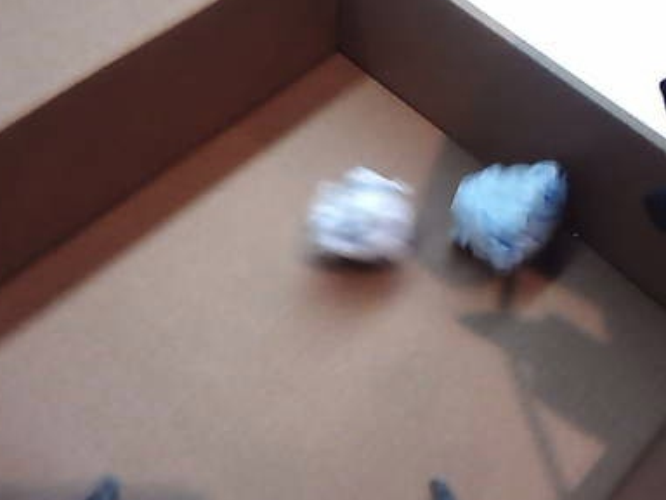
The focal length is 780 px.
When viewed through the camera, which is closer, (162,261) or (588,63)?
(162,261)

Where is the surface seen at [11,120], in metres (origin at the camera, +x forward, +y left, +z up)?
(0.221, 0.090, 0.036)

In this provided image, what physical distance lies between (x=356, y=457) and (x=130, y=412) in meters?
0.069

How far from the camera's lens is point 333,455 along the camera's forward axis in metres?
0.241

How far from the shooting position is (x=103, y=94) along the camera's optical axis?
0.780ft

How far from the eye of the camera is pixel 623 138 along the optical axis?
236 millimetres

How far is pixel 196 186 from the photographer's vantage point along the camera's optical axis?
0.282 m

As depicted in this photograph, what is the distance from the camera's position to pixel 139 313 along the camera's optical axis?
259mm

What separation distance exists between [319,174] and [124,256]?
0.075 m

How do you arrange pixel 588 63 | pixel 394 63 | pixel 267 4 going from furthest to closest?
pixel 588 63, pixel 394 63, pixel 267 4

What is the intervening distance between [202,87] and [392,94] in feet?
0.259

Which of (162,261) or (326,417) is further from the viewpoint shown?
(162,261)

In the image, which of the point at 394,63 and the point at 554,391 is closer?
the point at 554,391

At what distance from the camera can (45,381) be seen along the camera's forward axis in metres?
0.247

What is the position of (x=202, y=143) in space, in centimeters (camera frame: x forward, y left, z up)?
(29.1, 4.9, 4.0)

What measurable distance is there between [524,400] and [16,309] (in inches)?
6.48

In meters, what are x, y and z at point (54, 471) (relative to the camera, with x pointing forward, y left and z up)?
(0.235, 0.080, -0.064)

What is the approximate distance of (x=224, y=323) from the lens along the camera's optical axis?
0.259m

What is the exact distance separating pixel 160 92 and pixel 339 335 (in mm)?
98

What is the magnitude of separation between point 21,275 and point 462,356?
147 millimetres

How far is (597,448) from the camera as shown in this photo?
24.7cm

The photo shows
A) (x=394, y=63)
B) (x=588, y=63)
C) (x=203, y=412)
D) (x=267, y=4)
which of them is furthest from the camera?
(x=588, y=63)

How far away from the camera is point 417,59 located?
11.19 inches
